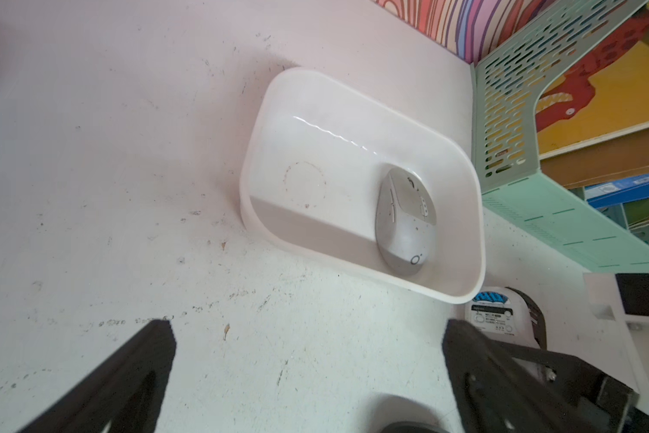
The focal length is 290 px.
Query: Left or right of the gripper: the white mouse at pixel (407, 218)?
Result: right
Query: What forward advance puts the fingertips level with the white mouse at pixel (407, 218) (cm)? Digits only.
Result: 17.8
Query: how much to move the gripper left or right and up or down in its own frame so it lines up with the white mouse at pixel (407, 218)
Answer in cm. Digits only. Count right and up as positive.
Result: (10.1, -8.0)
